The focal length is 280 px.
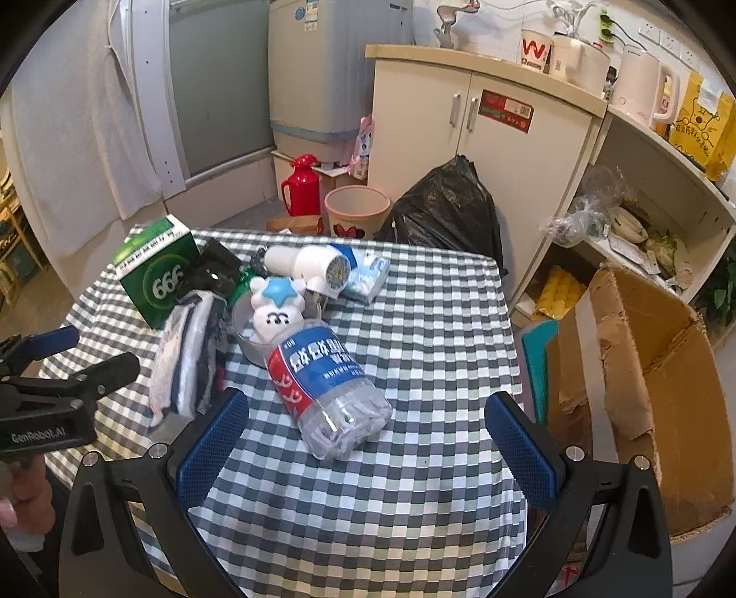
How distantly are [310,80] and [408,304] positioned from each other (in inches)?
38.67

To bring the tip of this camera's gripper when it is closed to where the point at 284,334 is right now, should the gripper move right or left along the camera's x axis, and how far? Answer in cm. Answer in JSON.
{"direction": "left", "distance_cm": 7.0}

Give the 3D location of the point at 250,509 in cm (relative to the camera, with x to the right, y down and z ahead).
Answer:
(-8.5, 14.6, 15.6)

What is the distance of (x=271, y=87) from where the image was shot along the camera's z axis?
92.1cm

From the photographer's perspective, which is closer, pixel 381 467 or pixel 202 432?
pixel 202 432

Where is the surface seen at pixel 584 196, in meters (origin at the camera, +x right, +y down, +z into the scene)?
(0.570, -0.296, 0.541)

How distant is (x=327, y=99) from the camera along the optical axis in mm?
793

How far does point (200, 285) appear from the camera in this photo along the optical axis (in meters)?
0.242

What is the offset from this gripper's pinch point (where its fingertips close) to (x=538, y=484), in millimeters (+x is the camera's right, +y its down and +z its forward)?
(50, 16, -68)

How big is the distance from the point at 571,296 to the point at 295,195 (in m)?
1.066

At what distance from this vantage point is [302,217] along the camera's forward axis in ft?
2.803

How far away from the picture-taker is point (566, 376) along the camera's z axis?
0.775 ft

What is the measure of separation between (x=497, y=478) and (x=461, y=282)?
0.686 ft

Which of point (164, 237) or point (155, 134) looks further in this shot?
point (155, 134)

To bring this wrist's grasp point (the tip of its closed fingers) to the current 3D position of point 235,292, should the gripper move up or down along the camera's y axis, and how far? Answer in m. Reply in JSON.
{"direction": "up", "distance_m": 0.053}

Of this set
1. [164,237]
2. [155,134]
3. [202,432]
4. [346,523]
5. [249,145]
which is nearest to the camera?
[202,432]

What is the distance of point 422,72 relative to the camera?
1.986ft

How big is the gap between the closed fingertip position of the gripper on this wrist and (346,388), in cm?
4.7

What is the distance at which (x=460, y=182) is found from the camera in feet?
2.194

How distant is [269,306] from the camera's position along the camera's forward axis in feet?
0.759

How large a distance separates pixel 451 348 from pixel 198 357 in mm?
215

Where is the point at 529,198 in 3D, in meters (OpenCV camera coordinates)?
(0.434, -0.296, 0.632)

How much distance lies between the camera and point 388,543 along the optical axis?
5.88 inches

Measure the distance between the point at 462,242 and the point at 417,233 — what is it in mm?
127

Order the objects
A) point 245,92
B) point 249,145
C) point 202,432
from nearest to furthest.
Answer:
point 202,432 < point 245,92 < point 249,145

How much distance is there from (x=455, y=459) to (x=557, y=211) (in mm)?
696

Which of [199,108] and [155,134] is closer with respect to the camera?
[155,134]
